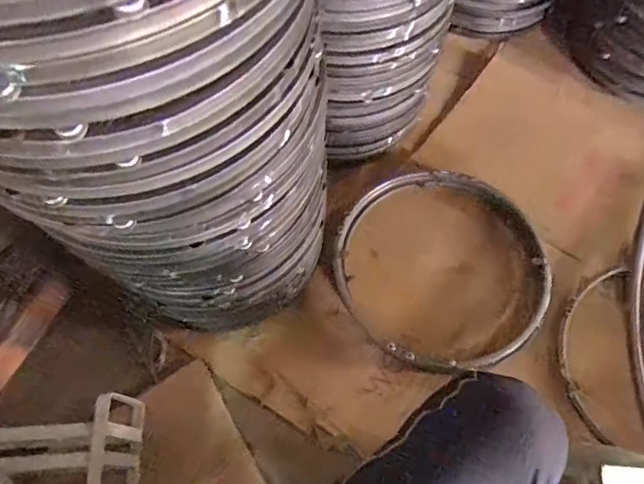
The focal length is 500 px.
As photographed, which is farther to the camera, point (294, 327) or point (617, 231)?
point (617, 231)

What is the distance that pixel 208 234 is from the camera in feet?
1.759

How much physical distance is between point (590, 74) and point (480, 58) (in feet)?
0.851

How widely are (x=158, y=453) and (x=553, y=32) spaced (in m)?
1.235

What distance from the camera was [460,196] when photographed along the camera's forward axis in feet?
3.259

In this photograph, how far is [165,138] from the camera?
0.382 metres

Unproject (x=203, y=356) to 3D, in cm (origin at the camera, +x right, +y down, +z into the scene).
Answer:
(-20.9, 20.4, 88.6)

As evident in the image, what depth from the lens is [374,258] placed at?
3.188 ft

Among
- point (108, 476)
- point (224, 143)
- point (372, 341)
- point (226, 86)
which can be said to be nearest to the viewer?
point (226, 86)

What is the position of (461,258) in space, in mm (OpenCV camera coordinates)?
(269, 31, 962)

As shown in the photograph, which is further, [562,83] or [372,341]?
[562,83]

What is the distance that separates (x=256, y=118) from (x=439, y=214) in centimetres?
63.8

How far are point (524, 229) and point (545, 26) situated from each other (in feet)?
1.863

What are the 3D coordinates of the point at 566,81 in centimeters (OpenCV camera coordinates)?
(60.3, -39.7, 123.2)

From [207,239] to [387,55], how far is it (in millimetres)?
496

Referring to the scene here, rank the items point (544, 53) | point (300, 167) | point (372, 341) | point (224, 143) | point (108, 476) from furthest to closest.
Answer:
point (544, 53)
point (372, 341)
point (108, 476)
point (300, 167)
point (224, 143)

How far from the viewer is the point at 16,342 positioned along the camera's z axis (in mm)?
865

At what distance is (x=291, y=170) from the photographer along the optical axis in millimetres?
551

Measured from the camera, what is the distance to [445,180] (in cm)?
100.3

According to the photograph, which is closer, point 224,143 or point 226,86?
point 226,86

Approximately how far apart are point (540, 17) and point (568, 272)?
2.078ft

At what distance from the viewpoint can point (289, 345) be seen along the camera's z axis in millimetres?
905

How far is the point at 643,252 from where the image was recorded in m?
0.411
